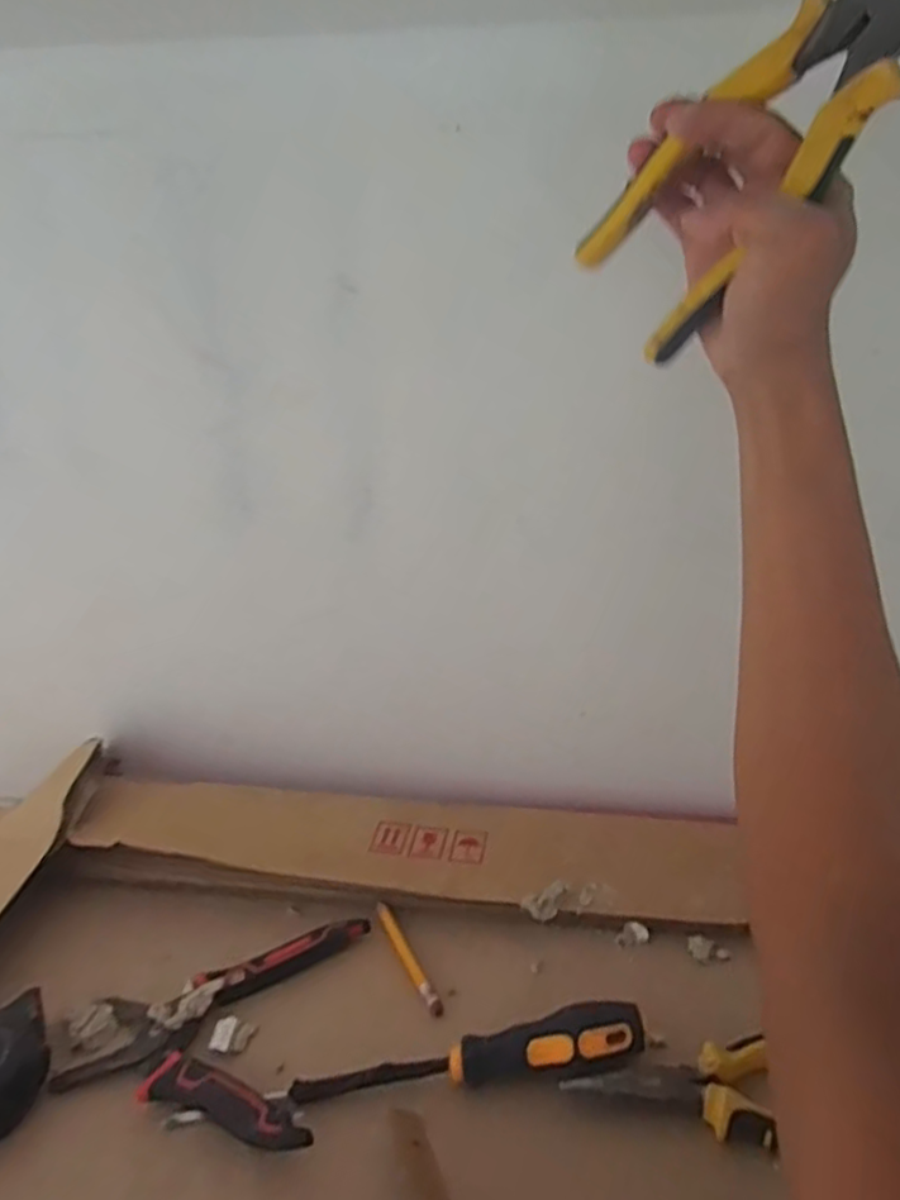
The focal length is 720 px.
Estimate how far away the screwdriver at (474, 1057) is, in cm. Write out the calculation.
Edge pixels: (295, 1106), (642, 1020)
Actual size across the line of sight: about 19.8 cm
Size in pixels = sqrt((642 - 295)^2 + (1106 - 1020)^2) = 357 px
Distance = focal length * actual size / size in pixels = 720 * 19.8 / 357 = 39.9 cm
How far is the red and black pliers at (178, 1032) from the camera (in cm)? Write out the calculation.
Edge pixels: (49, 1090), (368, 921)
Actual size across the line of sight: about 21.1 cm
Size in pixels = sqrt((368 - 49)^2 + (1090 - 921)^2) = 361 px
Distance = focal length * actual size / size in pixels = 720 * 21.1 / 361 = 42.1 cm
